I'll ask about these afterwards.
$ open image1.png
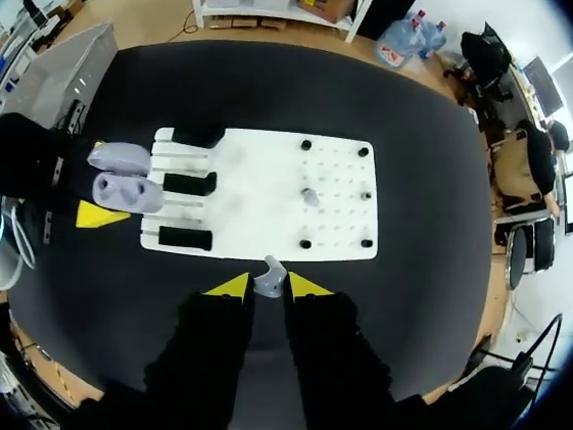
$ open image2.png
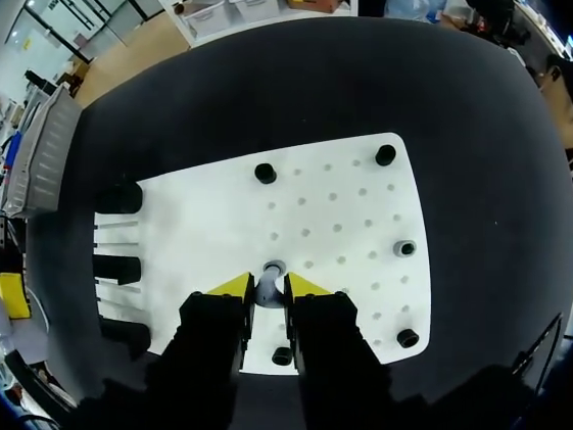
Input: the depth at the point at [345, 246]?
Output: Roughly 12.8cm.
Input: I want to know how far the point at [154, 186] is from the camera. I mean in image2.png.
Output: Roughly 15.9cm.
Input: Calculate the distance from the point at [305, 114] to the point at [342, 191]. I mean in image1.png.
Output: Roughly 11.7cm.
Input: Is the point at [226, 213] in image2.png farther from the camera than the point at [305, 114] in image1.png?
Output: No.
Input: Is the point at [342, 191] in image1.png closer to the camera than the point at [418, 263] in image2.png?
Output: No.
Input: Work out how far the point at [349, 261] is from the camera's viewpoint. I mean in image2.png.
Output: Roughly 12.6cm.
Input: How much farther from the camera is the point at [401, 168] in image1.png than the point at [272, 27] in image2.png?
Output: 10.7cm.
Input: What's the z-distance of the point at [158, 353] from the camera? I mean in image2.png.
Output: Roughly 13.4cm.
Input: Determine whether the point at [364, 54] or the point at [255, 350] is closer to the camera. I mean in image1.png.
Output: The point at [255, 350].
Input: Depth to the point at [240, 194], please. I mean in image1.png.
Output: Roughly 24.4cm.
